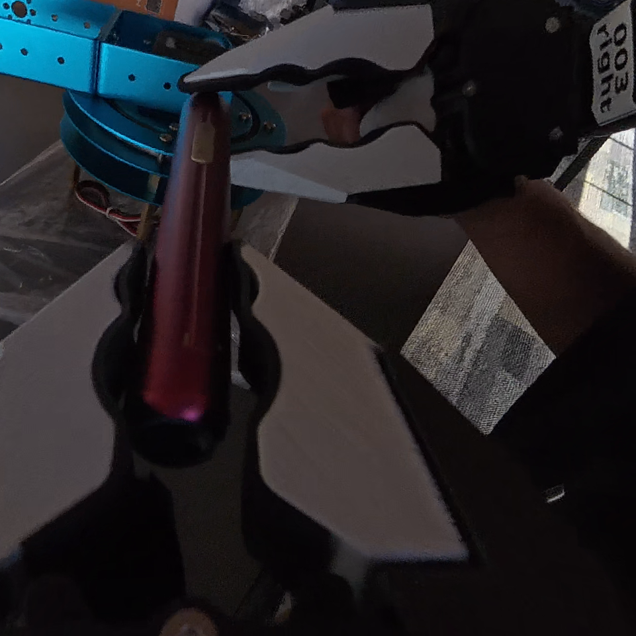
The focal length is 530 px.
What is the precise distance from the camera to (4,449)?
6.8cm

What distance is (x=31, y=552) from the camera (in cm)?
5.8

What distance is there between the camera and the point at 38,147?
1.023ft

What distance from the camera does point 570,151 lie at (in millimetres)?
247

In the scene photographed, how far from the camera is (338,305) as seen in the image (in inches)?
12.98

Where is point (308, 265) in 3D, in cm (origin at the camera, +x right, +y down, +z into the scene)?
(-1.0, -3.4, 34.6)

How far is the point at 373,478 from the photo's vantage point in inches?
3.02

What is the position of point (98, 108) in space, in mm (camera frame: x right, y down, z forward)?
(-104, -100, 232)

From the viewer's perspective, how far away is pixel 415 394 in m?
0.09

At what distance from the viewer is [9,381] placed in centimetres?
7.9

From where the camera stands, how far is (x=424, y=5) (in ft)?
0.72

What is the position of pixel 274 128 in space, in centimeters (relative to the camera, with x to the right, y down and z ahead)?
(-2.3, -9.4, 26.0)
